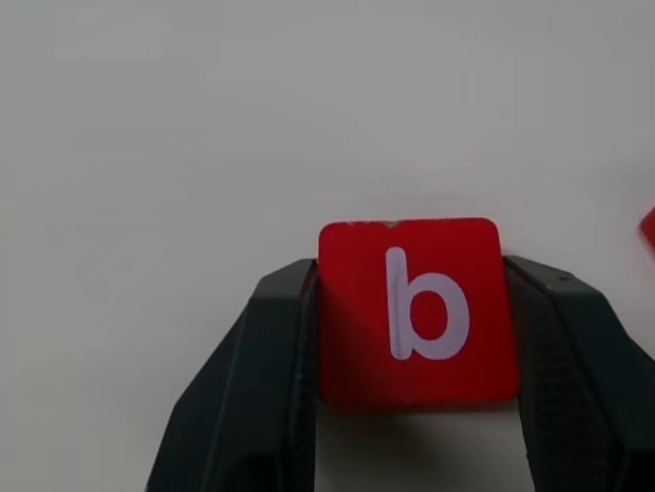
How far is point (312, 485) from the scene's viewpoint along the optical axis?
7.6 centimetres

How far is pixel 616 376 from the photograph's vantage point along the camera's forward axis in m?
0.064

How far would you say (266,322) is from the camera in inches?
2.91

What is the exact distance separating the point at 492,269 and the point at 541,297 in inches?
0.57

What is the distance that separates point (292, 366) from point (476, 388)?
0.034 metres

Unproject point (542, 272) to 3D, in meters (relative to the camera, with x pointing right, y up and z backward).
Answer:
(0.033, -0.004, -0.088)

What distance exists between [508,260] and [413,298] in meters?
0.018

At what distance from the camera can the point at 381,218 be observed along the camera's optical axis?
113 mm

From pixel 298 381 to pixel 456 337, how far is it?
32 millimetres

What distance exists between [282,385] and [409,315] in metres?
0.031

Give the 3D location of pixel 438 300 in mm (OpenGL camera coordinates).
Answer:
(17, -8, -91)

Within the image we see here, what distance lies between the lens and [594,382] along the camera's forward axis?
63 mm

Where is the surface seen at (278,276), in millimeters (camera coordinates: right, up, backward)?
(-7, -5, -89)

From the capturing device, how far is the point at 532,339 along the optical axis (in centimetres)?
8.1

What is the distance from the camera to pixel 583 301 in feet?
0.244

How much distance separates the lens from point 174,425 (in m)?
0.064

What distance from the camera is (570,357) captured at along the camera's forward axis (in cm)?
6.7
